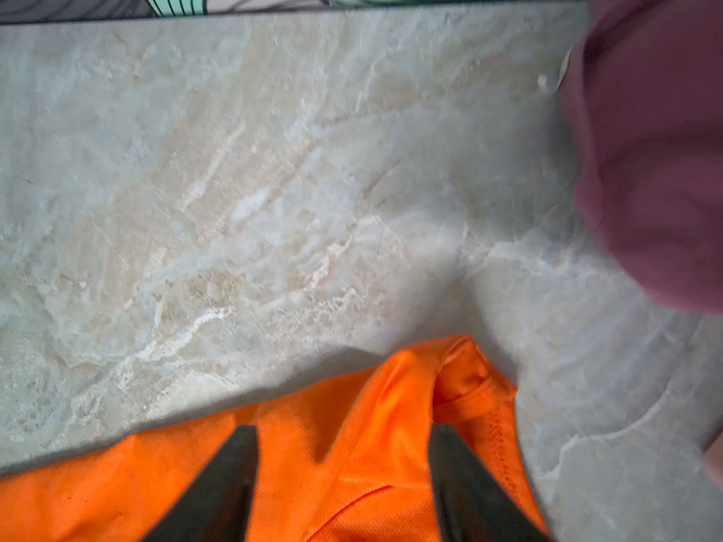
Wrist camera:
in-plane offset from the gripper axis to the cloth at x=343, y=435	right by 0.3 cm; down by 5.3 cm
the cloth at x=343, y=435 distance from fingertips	6.7 cm
